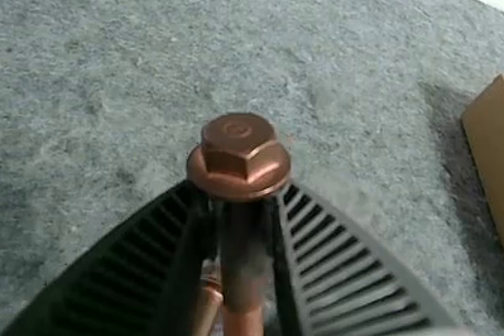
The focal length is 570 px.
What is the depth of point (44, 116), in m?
0.228
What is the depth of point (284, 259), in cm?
10.0
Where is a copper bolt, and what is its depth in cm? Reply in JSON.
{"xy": [239, 163], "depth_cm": 10.3}
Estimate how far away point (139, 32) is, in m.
0.285
